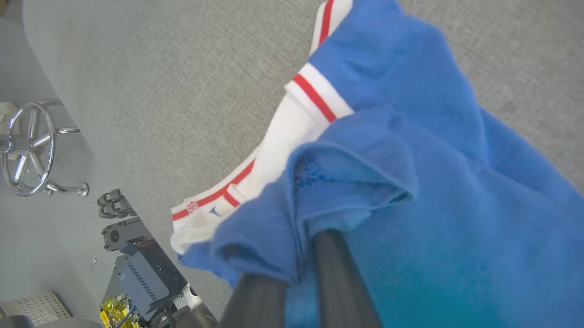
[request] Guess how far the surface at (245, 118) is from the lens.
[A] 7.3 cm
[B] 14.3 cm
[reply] B
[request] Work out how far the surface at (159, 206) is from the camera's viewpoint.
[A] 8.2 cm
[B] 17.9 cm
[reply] B
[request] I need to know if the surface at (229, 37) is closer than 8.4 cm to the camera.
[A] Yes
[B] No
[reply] B
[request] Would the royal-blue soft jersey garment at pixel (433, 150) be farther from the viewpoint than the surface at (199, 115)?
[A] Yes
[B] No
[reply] B
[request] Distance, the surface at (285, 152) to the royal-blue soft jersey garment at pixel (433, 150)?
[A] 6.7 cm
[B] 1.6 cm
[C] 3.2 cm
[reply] A
